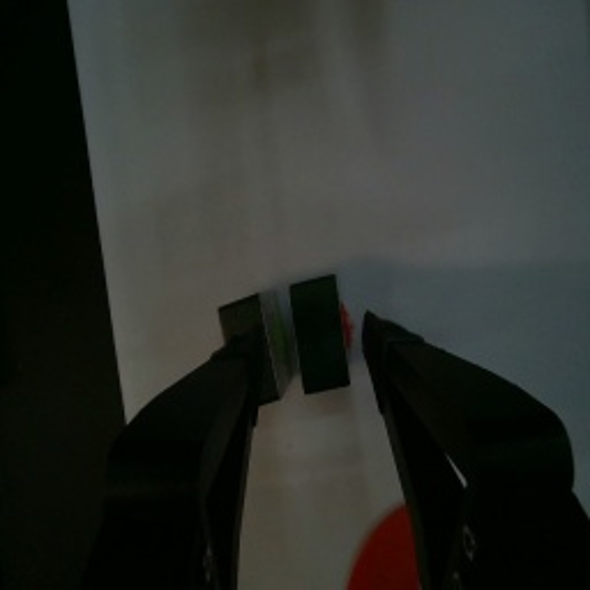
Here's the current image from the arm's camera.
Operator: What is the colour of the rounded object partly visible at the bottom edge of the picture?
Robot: Red
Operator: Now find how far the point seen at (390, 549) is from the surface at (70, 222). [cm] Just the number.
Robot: 21.8
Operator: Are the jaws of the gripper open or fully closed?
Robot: Open
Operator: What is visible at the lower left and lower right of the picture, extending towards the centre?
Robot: They are the two dark fingers of a gripper.
